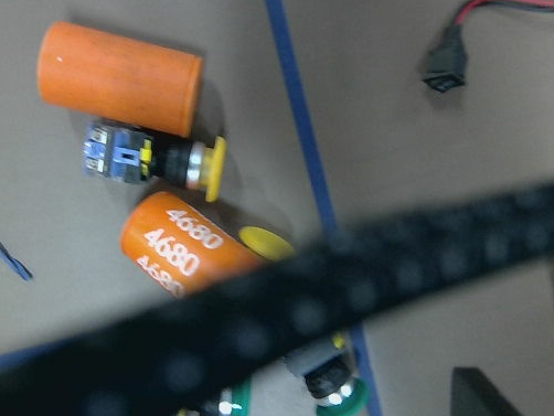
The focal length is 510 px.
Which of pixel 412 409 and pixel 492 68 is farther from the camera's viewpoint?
pixel 412 409

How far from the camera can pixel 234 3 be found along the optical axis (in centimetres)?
30.2

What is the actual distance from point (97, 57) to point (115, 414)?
0.633ft

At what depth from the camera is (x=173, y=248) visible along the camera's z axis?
271mm

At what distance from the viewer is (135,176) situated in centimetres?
28.3

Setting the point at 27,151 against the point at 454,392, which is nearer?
the point at 454,392

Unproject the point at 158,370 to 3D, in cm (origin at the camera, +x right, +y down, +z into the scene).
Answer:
(-4.0, 5.4, 17.0)

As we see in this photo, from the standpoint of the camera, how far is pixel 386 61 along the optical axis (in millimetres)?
317

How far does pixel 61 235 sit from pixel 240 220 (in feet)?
0.37

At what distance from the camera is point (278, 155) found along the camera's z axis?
1.058ft

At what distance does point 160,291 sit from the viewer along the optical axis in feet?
1.09

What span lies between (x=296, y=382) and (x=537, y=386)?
167 millimetres

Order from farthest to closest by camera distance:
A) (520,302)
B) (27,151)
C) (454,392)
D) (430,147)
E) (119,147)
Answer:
(520,302), (430,147), (27,151), (119,147), (454,392)

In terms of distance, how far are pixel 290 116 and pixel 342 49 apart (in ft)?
0.17

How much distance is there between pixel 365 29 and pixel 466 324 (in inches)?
8.11

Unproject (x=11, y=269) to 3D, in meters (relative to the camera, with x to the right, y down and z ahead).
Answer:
(-0.169, 0.039, 0.319)

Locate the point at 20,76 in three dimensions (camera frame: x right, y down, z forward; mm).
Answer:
(-154, -79, 298)

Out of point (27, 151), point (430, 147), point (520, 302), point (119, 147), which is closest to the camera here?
point (119, 147)

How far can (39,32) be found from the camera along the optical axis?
29.5cm

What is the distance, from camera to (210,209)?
326 millimetres

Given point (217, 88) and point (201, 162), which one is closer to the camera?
point (201, 162)

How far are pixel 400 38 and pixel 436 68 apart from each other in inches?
1.19

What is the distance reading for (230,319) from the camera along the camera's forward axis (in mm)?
198
